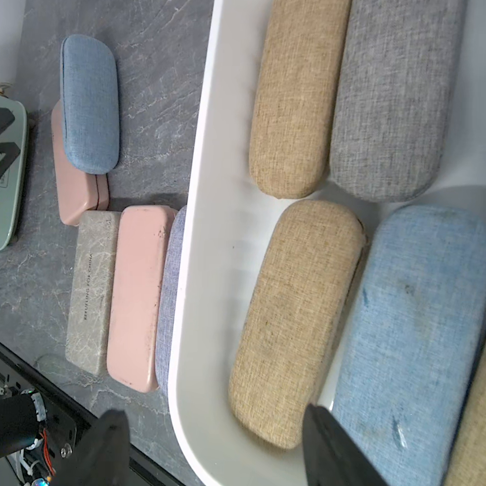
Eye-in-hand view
Along the gripper's pointing direction, the grey-beige marbled case @ [94, 267] lies ahead of the fingertips by 241 mm.
The remaining forward travel before the fingers are even with the light blue fabric case @ [420, 304] is 76 mm.
Relative to the gripper, the light blue fabric case @ [420, 304] is on the right.
